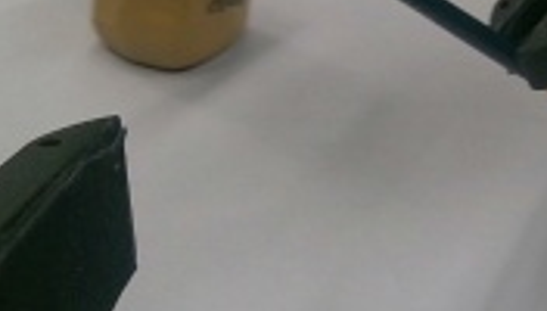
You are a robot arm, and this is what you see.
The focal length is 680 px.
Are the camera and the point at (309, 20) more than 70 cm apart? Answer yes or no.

No.

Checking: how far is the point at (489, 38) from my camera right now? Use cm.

The distance from the camera to the point at (489, 38) comes out to 19.4 cm.

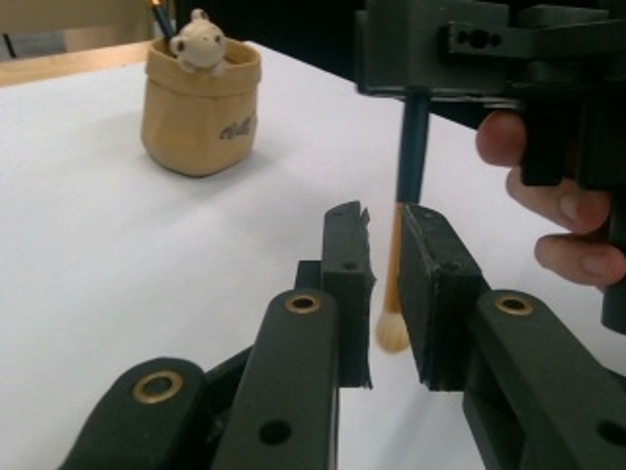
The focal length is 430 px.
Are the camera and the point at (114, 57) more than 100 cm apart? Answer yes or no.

No.

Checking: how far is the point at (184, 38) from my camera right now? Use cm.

The distance from the camera to the point at (184, 38) comes out to 24.9 cm.

